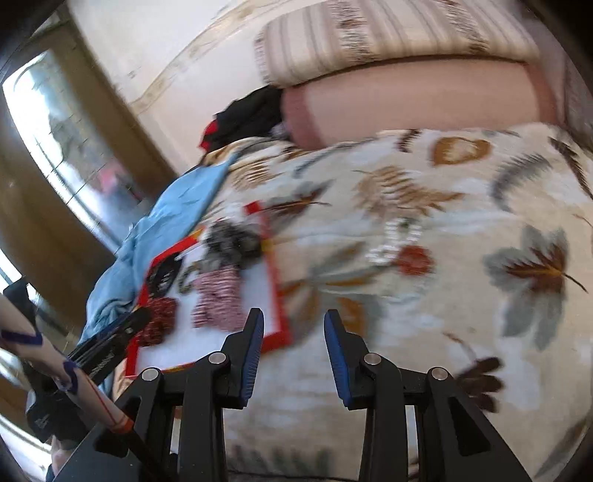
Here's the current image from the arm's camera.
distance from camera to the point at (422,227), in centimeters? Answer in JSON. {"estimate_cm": 23.4}
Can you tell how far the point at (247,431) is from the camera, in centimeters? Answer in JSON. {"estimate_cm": 16.2}
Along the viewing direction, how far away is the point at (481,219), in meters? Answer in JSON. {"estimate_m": 0.199}
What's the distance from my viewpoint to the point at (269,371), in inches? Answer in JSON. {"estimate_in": 7.9}
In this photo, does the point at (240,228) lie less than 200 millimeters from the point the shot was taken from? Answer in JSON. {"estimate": false}
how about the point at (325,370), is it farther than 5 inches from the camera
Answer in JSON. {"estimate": true}
